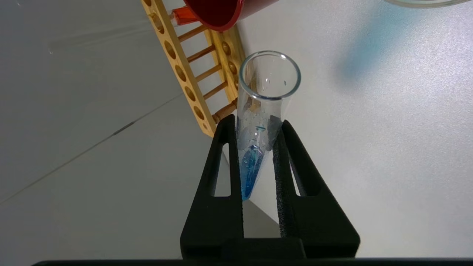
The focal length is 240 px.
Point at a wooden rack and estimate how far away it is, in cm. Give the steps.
Position in the image: (224, 41)
Edge pixels: (173, 70), (240, 39)
Apparent size = √((240 − 173)² + (70 − 39)²) = 74 px
Real size ≈ 9.5 cm
Depth = focal length × real size ÷ apparent size = 240 × 9.5 ÷ 74 = 30.8 cm
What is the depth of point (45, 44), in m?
0.370
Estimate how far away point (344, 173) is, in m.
0.302
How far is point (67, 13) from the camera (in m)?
0.371
